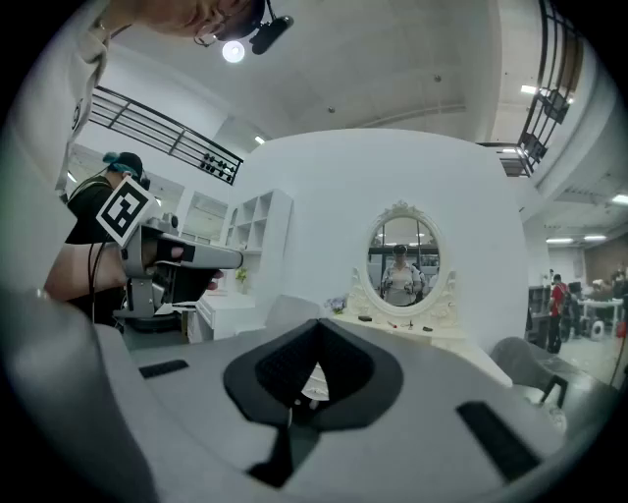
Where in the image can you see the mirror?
(402, 258)

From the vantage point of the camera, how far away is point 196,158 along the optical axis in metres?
2.455

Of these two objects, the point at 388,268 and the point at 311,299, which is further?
the point at 311,299

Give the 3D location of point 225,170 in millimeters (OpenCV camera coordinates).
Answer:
(-2212, -1877, 3001)

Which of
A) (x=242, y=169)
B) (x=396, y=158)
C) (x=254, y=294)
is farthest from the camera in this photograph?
(x=242, y=169)

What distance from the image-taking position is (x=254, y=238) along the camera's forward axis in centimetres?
138.8

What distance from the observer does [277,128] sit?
385.7 cm

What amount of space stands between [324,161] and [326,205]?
554 mm

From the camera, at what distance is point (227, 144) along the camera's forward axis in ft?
10.832

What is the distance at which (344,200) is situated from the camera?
3.835 feet

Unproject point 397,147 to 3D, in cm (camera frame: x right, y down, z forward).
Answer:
(66.0, -82.1, 98.8)

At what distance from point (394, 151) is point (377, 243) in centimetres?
78.2

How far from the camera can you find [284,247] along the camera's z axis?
143.5cm

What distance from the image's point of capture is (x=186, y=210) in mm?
2149

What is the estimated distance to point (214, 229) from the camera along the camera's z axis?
11.627 feet

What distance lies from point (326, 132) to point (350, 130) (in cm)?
36.2

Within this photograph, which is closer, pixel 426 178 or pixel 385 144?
pixel 426 178

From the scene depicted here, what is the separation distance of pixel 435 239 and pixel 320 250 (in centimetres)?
81.9
